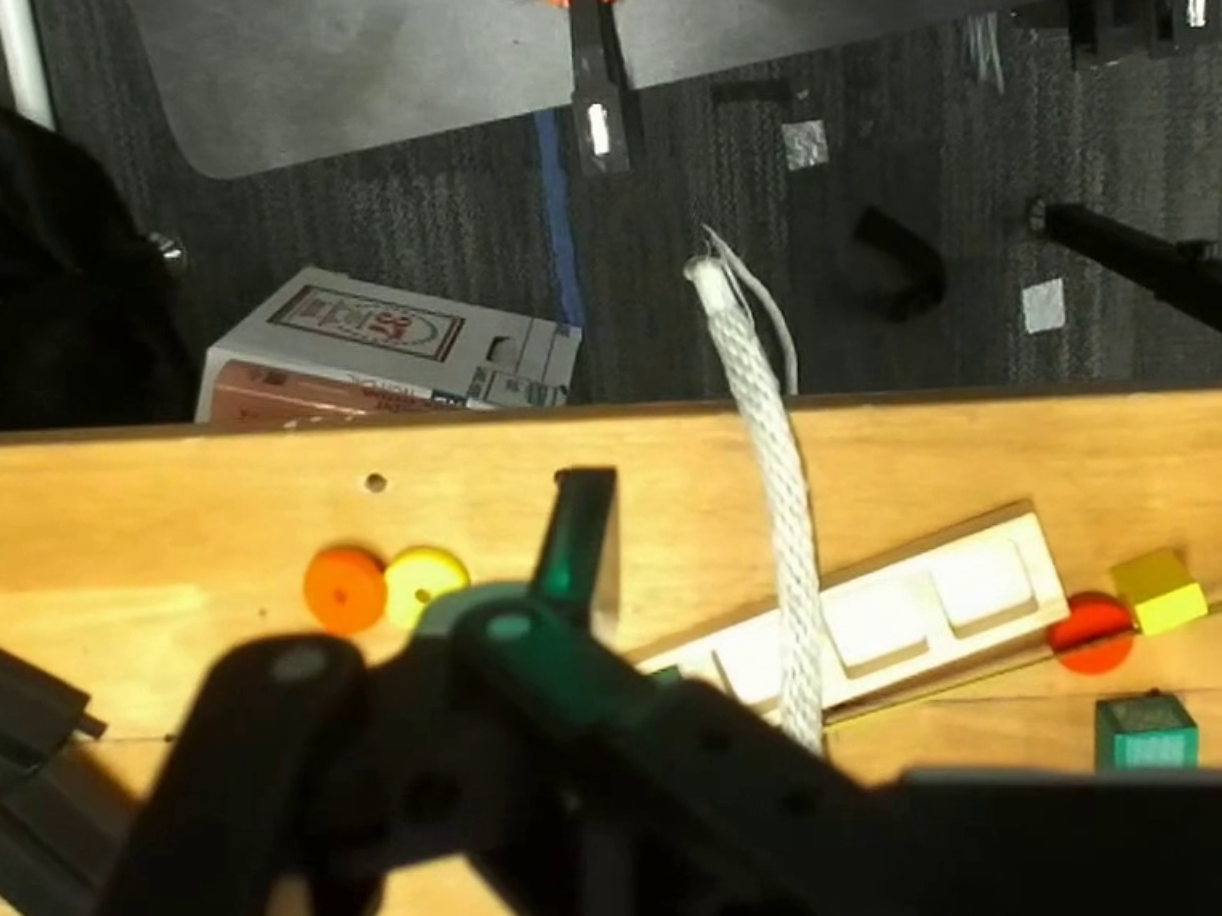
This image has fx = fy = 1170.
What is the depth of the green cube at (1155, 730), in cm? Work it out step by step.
Real size ~ 4.2 cm
Opposite edges: (1096, 733), (1197, 728)
Apparent size = sqrt((1197 - 1096)**2 + (733 - 728)**2) = 101 px
Depth = focal length * real size / apparent size = 1170 * 4.2 / 101 = 48.7 cm
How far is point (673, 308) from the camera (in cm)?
142.6
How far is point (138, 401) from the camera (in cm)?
130.1
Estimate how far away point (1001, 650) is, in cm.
52.2
